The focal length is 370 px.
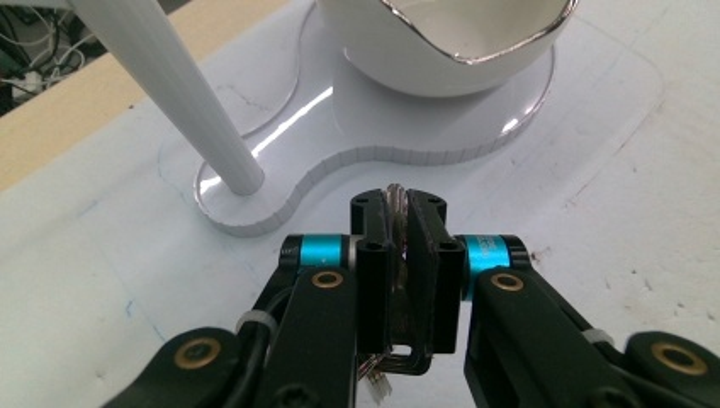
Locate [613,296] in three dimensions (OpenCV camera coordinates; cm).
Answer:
(13.2, 4.8, 19.0)

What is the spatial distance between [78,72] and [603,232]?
1.258 ft

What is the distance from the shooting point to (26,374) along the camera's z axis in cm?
18.6

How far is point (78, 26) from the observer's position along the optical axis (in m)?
1.181

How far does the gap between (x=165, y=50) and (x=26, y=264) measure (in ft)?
0.580

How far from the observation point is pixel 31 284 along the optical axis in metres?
0.203

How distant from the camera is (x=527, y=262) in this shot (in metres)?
0.081

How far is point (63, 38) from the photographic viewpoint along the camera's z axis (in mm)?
1162

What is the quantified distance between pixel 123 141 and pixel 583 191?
11.23 inches

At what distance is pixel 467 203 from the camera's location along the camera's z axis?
213 millimetres

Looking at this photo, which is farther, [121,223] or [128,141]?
[128,141]

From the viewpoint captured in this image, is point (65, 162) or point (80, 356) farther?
point (65, 162)

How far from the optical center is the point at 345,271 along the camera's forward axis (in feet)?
0.245

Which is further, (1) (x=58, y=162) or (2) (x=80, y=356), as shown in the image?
(1) (x=58, y=162)

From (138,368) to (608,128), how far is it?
0.301 m

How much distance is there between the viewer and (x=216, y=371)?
0.170ft

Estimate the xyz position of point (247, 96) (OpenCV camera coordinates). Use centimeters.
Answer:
(-7.5, -7.2, 24.5)
